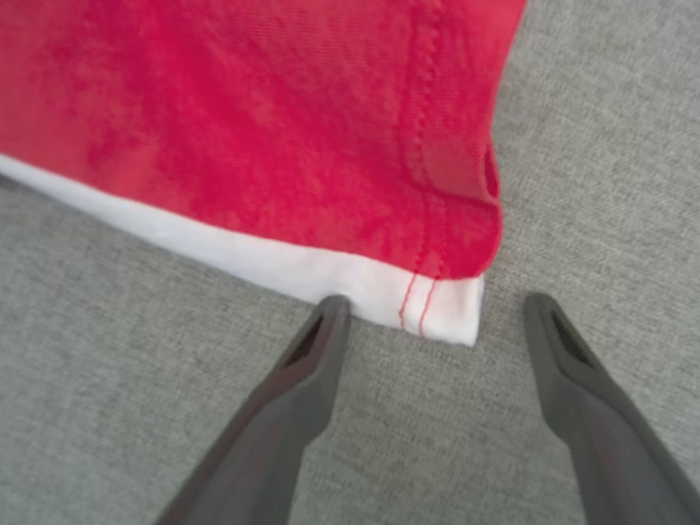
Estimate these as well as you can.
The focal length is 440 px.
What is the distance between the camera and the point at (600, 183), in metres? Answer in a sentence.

The point at (600, 183) has a depth from the camera of 0.099 m.

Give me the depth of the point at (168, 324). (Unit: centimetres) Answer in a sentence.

Relative to the camera, the point at (168, 324) sits at a depth of 11.0 cm.

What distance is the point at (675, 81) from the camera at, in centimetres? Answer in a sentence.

The point at (675, 81) is at a depth of 9.9 cm.

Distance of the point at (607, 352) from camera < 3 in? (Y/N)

N.

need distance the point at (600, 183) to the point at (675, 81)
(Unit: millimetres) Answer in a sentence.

In the real scene, the point at (600, 183) and the point at (675, 81) are separated by 34 mm, point to point.

